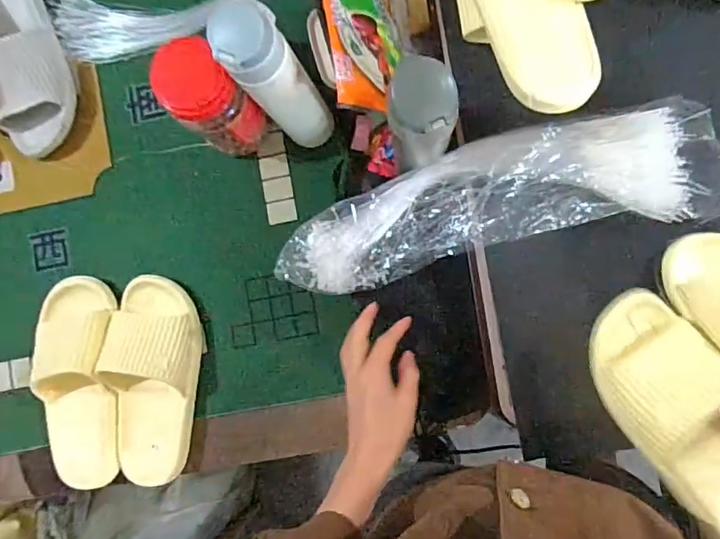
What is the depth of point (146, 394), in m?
0.62
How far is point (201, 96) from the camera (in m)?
0.57
